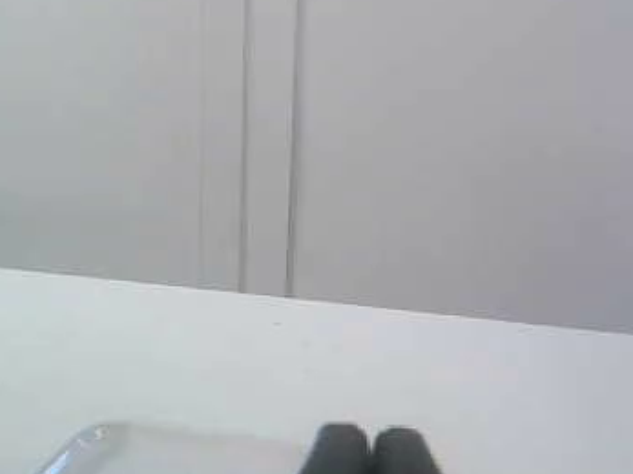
how far past the spot at pixel (577,420) is the spot at pixel (422,301), depth-wise
(in cm) Leave out the unit.
45.9
how far past the spot at pixel (165,438) is the spot at pixel (249,152), depth-wise
(in cm) Leave out the unit.
47.6
I need the actual distance from the spot at pixel (573,325) to the spot at pixel (165,438), not the on-screen one. (in cm) Leave out the unit.
59.1
What's the distance from my viewpoint to the spot at pixel (573,325)? (in cm) Leave out the unit.
100.7
Need depth of the spot at pixel (247,88) from the camera. (in cm) Leave out the unit.
101.6
What's the depth of the spot at pixel (597,124) in this frame? (in cm) Leave out the unit.
94.1
Quick check: how far is the spot at pixel (247,88) from the spot at pixel (577,420)? (in cm) Leave out the unit.
57.8
Determine the distance from the spot at pixel (597,124) to the spot at pixel (422,301). (in cm) Leave out the unit.
27.8
